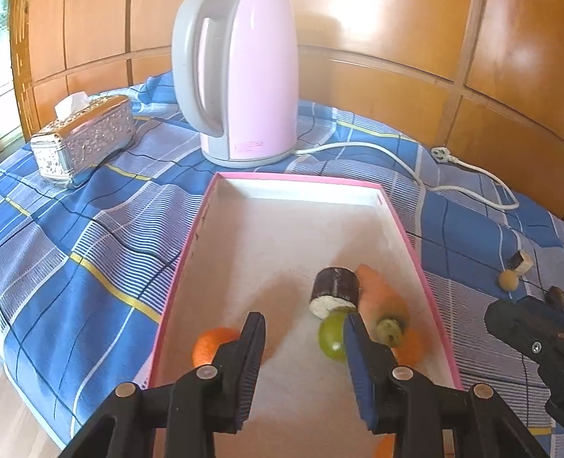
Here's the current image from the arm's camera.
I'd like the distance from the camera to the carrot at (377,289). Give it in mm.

170 mm.

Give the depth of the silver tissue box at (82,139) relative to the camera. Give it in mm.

326 mm.

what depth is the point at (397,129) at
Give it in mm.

473 mm.

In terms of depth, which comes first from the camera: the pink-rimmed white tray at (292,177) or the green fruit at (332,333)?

The green fruit.

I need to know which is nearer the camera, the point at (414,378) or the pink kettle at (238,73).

The point at (414,378).

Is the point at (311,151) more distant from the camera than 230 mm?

Yes.

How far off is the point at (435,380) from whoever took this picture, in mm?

150 mm.

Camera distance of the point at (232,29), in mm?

250 mm.

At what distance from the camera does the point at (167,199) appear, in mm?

303 mm.

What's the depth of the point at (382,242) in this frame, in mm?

267 mm.

